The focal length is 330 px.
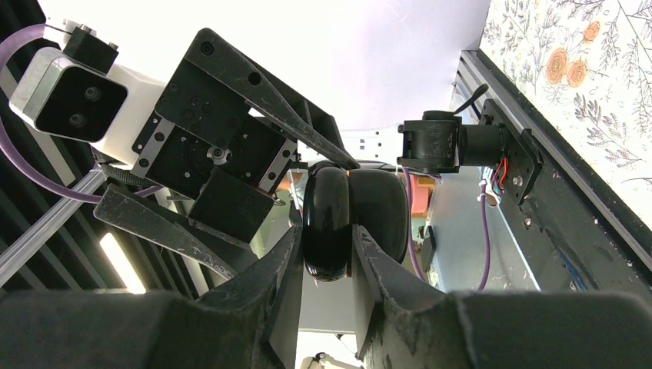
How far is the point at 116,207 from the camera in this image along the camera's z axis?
201 mm

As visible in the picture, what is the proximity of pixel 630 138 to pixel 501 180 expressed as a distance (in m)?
0.21

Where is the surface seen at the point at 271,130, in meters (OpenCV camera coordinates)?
(-0.042, -0.042, 0.242)

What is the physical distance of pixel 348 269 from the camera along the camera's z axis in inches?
5.83

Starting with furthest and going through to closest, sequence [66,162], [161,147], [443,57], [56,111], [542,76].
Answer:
[66,162], [443,57], [542,76], [161,147], [56,111]

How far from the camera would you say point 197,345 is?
0.04m

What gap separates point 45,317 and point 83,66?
7.90 inches

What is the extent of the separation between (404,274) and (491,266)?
515 mm

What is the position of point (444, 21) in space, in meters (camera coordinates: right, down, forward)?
(0.235, -0.341, 0.676)

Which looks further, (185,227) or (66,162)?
(66,162)

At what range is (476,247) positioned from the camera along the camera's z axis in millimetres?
599

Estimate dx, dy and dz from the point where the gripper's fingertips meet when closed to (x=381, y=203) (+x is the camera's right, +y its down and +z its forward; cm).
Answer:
(2.5, -1.1, 0.6)

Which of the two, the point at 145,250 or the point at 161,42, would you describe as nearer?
the point at 161,42

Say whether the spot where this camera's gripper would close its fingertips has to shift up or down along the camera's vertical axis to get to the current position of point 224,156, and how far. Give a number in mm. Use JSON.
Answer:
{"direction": "up", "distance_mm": 41}

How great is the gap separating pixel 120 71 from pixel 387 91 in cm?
65.2

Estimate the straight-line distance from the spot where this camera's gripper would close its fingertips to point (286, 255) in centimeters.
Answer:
4.9

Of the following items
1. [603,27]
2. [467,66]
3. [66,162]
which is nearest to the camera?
[603,27]

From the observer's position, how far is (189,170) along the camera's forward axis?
0.23m

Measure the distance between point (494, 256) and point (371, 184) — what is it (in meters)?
0.45

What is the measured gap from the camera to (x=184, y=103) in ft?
0.68

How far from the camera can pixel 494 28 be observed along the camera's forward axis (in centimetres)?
54.9

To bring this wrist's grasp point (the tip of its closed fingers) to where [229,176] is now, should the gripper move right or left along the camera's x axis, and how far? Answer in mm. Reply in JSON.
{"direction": "left", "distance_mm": 68}

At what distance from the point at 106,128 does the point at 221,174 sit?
0.07m

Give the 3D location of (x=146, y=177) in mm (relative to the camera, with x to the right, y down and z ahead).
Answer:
(-121, -7, 218)

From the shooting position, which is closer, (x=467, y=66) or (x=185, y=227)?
(x=185, y=227)

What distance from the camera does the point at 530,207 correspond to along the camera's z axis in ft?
1.38

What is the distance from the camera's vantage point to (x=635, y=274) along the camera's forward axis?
26.5 centimetres
